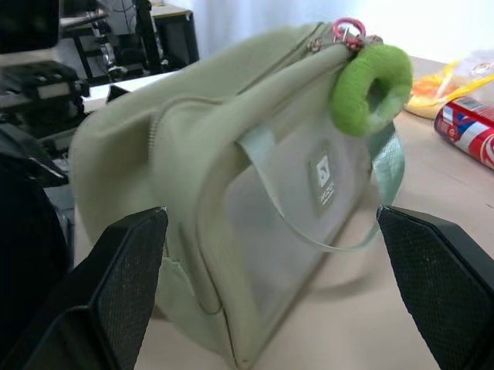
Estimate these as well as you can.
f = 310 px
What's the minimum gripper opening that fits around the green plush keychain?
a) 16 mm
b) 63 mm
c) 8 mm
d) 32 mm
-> b)
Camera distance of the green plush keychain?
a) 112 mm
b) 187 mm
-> b)
